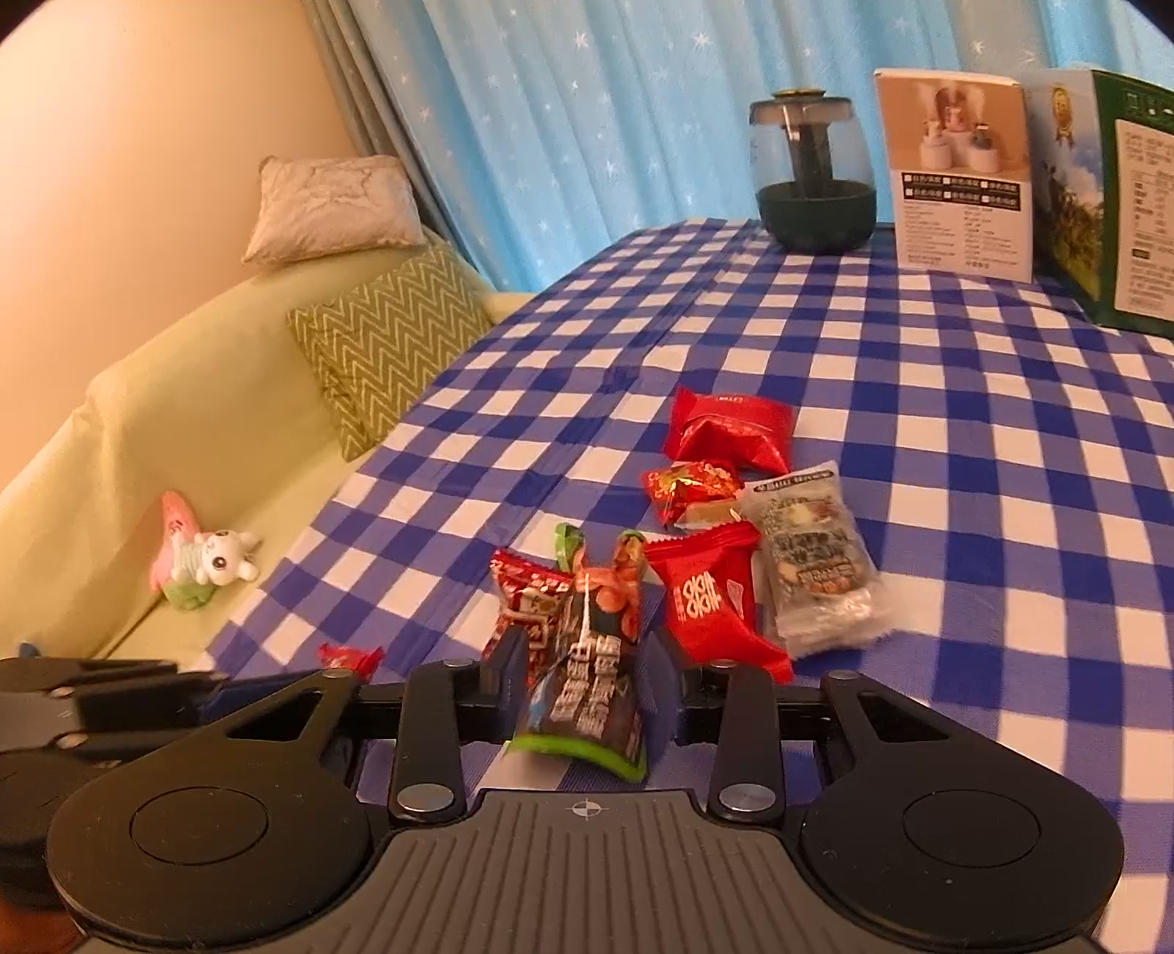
(1) Suppose a toss meant for the red packet at x=709, y=613 hit the plush toy instead. Did it go wide to the right or left of the target, as seen by the camera? Format: JSON
Solution: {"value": "left"}
(2) A curtain drawn sideways across the camera's view hides the plush toy sooner than the small red candy at x=690, y=484. Was it drawn from the right or left? Format: JSON
Solution: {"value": "left"}
(3) If the plush toy and the small red candy at x=690, y=484 were lined up directly in front of the lens without changing how far each is from it, which would stay fully visible, the plush toy or the small red candy at x=690, y=484? Format: JSON
Solution: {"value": "the small red candy"}
(4) If the image is covered over from the bottom upward, is the red foil pouch hidden before the red packet at x=709, y=613? Format: JSON
Solution: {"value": "no"}
(5) Relative to the plush toy, does the small red candy at x=690, y=484 belong to the foreground or the background of the shot? Format: JSON
Solution: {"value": "the foreground"}
